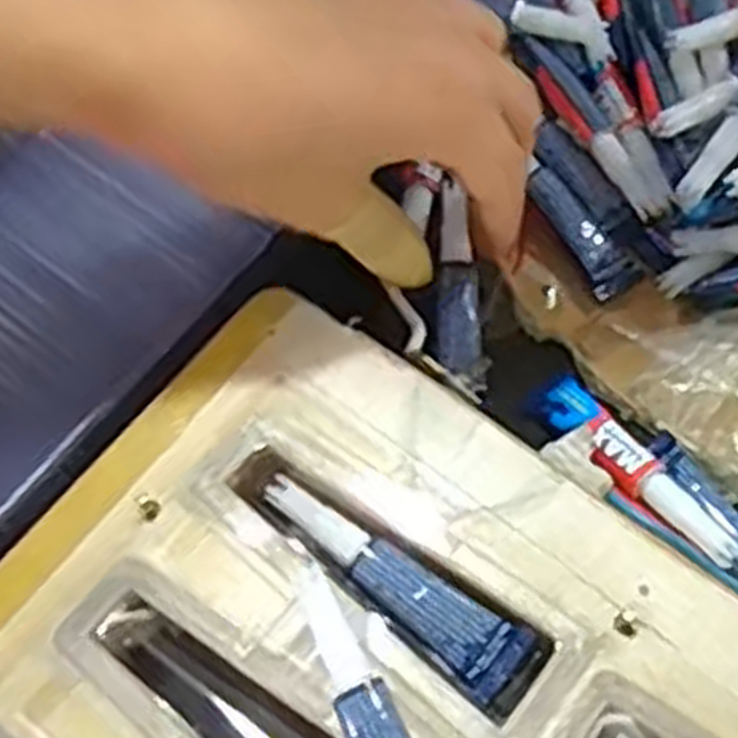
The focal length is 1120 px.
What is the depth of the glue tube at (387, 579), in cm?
28.9
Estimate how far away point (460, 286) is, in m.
0.349
